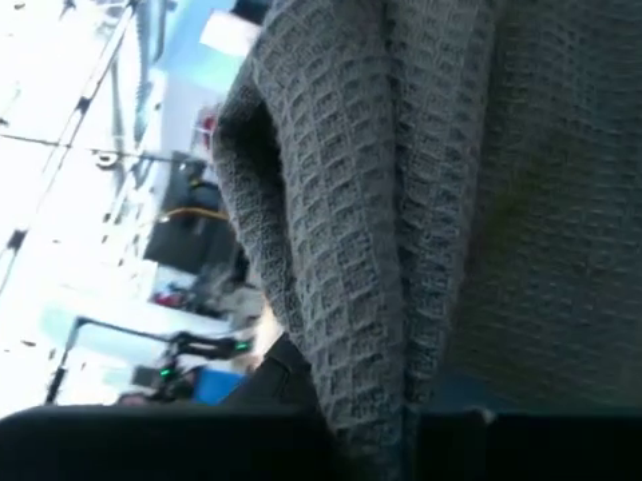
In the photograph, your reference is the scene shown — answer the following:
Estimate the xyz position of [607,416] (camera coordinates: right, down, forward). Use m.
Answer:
(0.023, 0.014, 0.036)

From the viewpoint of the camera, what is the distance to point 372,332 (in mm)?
67

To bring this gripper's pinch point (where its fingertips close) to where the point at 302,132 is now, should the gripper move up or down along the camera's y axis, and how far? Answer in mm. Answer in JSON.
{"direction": "up", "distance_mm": 39}

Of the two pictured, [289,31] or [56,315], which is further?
[56,315]

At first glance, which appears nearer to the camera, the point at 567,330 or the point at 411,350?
the point at 411,350

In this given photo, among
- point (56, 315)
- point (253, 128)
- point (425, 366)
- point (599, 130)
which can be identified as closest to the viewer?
point (425, 366)

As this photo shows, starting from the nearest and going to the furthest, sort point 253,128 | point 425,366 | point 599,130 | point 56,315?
point 425,366 → point 253,128 → point 599,130 → point 56,315

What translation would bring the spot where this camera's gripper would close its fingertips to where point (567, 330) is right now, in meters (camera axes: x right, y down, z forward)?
(0.061, 0.004, 0.006)

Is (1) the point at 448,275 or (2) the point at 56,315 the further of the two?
(2) the point at 56,315

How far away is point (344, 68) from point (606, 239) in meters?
0.09

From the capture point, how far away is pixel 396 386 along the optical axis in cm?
6.3

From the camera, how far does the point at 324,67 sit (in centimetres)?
7.5

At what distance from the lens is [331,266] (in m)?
0.07

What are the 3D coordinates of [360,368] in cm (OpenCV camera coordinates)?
(0.6, 1.9, 6.6)

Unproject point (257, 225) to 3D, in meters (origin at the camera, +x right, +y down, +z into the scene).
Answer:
(-0.014, -0.003, 0.091)

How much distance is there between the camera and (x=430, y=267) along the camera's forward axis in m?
0.07

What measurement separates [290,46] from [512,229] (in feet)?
0.25

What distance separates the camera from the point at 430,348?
0.07 metres

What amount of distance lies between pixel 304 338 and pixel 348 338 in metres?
0.01

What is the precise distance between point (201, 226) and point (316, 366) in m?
2.69

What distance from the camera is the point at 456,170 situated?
0.250 feet

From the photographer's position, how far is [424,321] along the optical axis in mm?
70

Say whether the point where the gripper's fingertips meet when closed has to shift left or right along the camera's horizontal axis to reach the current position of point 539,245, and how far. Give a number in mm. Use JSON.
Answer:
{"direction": "right", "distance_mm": 54}

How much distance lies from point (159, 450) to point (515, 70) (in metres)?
0.12

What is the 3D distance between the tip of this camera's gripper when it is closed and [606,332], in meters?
0.07

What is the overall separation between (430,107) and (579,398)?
0.289 feet

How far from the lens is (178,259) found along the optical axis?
263.9 centimetres
